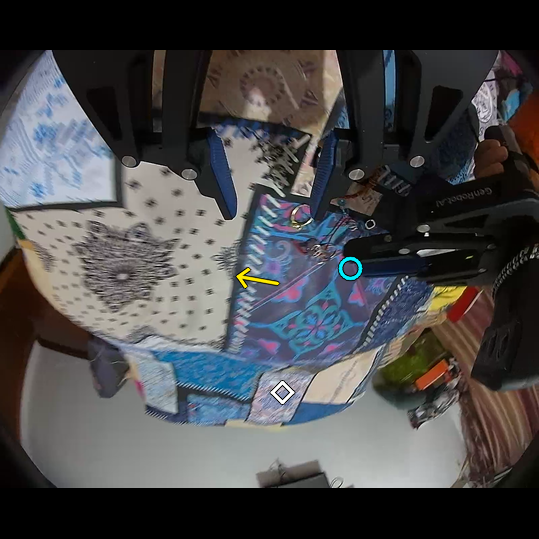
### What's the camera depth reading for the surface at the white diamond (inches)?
about 21.0 inches

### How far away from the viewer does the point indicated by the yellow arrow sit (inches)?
about 7.8 inches

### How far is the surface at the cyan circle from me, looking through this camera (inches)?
about 8.8 inches

